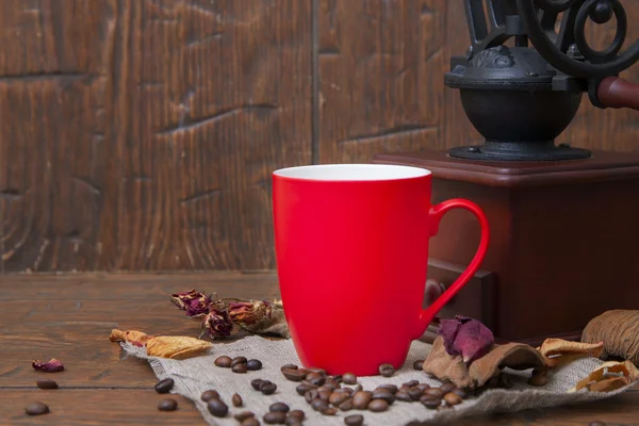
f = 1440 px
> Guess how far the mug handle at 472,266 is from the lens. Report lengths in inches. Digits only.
30.4
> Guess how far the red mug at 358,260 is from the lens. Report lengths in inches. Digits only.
29.3
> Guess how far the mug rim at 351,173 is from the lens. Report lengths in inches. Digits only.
31.8
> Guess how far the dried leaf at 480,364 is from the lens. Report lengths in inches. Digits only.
28.6
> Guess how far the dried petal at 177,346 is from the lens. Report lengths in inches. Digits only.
31.4
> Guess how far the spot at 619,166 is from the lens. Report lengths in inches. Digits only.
32.1
